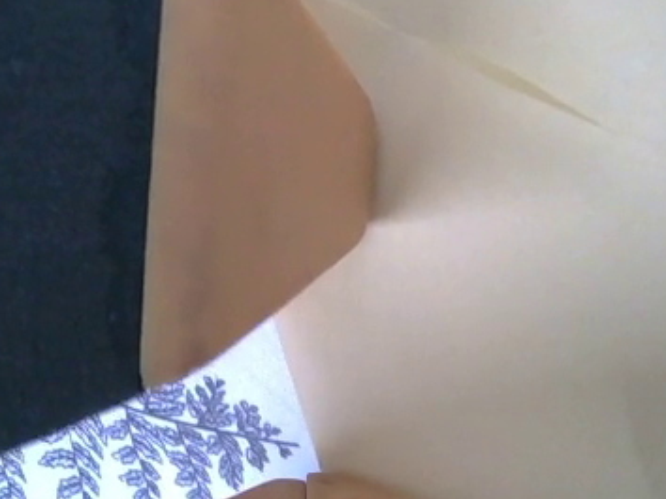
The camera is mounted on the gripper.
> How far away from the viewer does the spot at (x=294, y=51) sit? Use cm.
6.2 cm
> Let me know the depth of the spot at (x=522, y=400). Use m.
0.081 m
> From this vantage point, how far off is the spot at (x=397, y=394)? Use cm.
8.9 cm
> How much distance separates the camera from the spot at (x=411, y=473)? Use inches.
3.5 in
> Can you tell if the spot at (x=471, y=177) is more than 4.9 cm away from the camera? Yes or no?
yes
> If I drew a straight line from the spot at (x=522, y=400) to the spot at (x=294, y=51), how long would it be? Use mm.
45 mm
